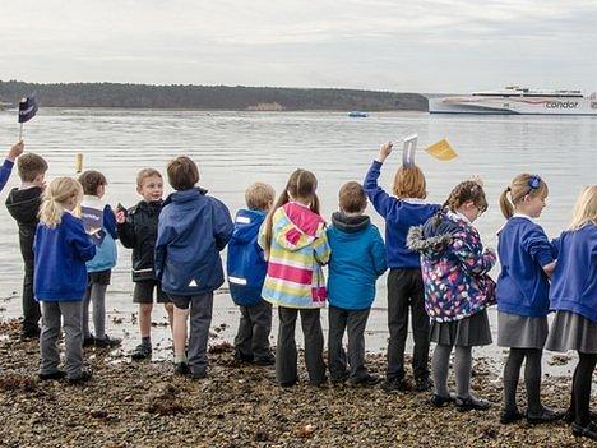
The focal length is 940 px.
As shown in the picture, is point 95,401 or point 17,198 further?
point 17,198

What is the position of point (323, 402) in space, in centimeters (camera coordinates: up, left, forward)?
(-139, -19, 733)

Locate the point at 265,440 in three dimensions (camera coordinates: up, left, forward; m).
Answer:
(-1.47, 0.22, 6.38)

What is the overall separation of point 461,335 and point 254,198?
2.37m

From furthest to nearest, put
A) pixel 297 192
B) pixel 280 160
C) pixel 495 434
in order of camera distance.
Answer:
pixel 280 160 > pixel 297 192 > pixel 495 434

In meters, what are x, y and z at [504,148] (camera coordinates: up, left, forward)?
(4.17, -11.40, 51.81)

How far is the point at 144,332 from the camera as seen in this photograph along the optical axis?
891 cm

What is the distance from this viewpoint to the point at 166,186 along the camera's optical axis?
83.7 ft

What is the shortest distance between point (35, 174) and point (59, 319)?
1413 millimetres

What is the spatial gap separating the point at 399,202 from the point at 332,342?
136cm

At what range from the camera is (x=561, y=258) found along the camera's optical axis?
6.43 metres

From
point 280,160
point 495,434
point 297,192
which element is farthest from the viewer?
point 280,160

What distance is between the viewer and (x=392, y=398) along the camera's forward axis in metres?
7.41

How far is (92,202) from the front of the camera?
28.3ft

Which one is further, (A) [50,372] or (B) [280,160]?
(B) [280,160]

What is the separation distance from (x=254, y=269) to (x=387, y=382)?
1591 mm

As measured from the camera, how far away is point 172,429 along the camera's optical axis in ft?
21.8

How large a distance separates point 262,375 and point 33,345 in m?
2.50

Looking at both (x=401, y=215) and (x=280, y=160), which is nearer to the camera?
(x=401, y=215)

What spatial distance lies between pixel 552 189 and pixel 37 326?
20211 mm

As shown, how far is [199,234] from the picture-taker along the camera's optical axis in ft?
26.1

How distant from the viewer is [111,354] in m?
9.00

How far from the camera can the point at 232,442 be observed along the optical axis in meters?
6.35
